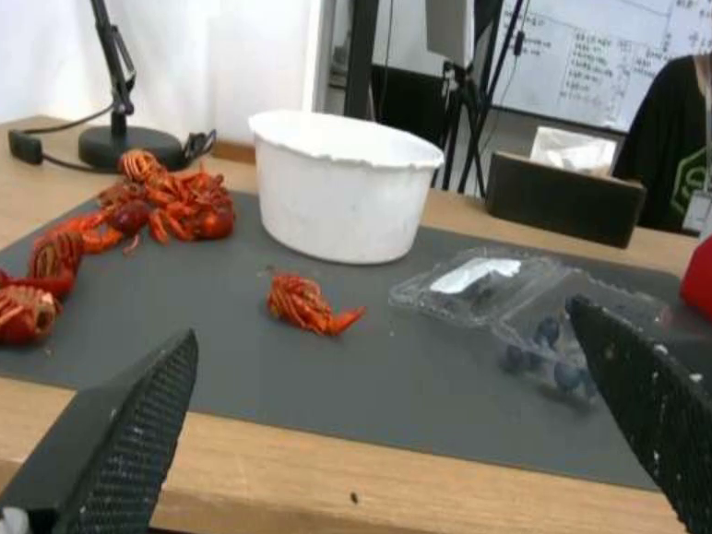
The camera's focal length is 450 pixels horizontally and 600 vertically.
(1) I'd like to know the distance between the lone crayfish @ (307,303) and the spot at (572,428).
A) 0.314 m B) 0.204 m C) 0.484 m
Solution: B)
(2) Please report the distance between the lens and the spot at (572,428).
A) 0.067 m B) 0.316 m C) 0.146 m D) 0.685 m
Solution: B)
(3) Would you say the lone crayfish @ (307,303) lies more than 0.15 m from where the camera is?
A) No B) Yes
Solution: B)
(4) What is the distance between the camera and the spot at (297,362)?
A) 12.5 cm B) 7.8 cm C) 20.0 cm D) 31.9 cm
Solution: D)
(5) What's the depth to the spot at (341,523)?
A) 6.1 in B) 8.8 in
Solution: B)
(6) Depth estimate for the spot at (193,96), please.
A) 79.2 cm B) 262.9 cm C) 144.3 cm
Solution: A)
